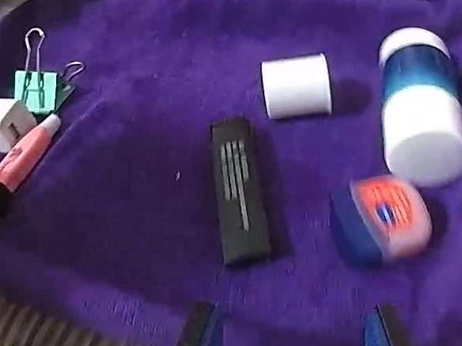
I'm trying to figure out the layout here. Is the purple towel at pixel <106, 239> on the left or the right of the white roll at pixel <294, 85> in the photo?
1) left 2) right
1)
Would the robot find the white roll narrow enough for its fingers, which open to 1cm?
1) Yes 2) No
2)
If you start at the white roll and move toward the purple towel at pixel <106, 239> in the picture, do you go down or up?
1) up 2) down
2)
